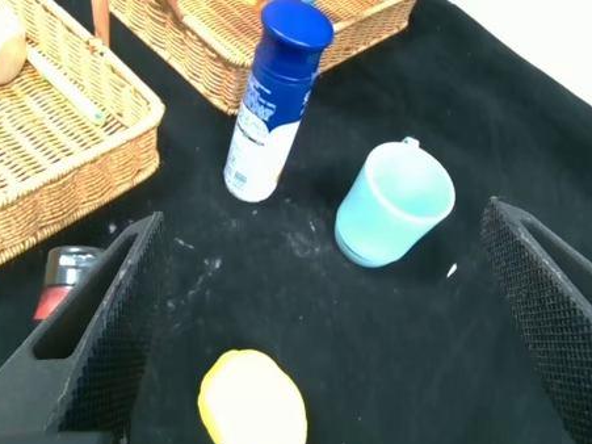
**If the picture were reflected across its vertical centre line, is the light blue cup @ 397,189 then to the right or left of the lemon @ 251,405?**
left

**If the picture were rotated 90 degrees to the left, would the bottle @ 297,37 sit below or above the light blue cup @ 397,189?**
below

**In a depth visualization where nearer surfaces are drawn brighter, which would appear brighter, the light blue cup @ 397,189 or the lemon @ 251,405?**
the lemon

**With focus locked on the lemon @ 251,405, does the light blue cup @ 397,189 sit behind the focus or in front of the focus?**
behind the focus

